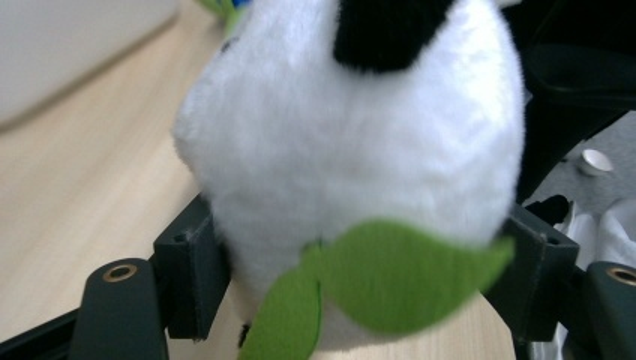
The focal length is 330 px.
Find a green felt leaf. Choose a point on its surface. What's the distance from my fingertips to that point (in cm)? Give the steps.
Where the fingertips would meet: at (347, 198), depth ≈ 11.2 cm
Green felt leaf: at (284, 333), depth ≈ 7.2 cm
Forward = object depth − fingertip depth = 7.2 − 11.2 = -4.0 cm
Right of the fingertips ≈ -1.8 cm
Down from the fingertips ≈ 2.7 cm
Total distance = √(forward² + right² + down²) = √((-4.0)² + (-1.8)² + 2.7²) = 5.2 cm
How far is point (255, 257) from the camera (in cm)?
8.1
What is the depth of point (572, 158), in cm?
134.1
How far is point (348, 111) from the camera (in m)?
0.07
